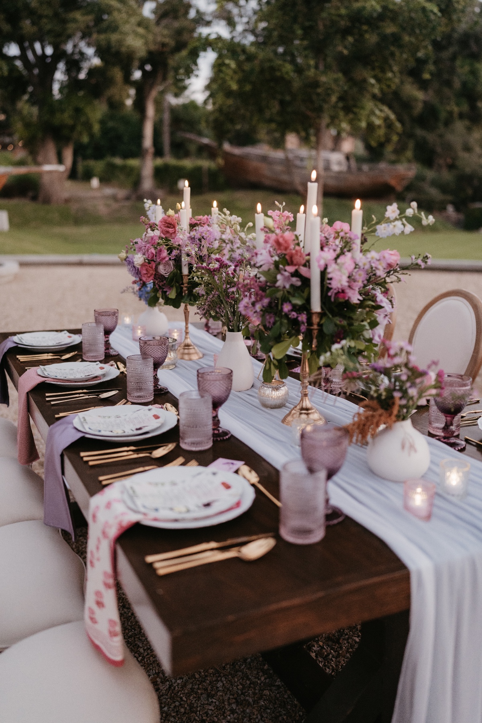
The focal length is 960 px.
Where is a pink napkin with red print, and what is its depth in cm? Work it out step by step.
Position in the image: (104, 570)
Opposite edges: (108, 661), (111, 485)
Apparent size = √((111 - 108)² + (661 - 485)²) = 176 px
Actual size ≈ 33.3 cm
Distance from the camera = focal length · actual size / apparent size = 960 · 33.3 / 176 = 181.6 cm
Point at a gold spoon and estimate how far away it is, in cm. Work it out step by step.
Position in the image: (219, 556)
Opposite edges: (155, 570), (275, 543)
Apparent size = √((275 - 155)² + (570 - 543)²) = 123 px
Actual size ≈ 22.1 cm
Distance from the camera = focal length · actual size / apparent size = 960 · 22.1 / 123 = 172.5 cm
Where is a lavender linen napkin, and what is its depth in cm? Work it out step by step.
Position in the image: (55, 476)
Opposite edges: (55, 526), (61, 419)
Apparent size = √((61 - 55)² + (526 - 419)²) = 107 px
Actual size ≈ 25.8 cm
Distance from the camera = focal length · actual size / apparent size = 960 · 25.8 / 107 = 231.5 cm
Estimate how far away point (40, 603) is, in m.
2.208
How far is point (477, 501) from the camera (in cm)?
197.4
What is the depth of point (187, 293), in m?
3.033
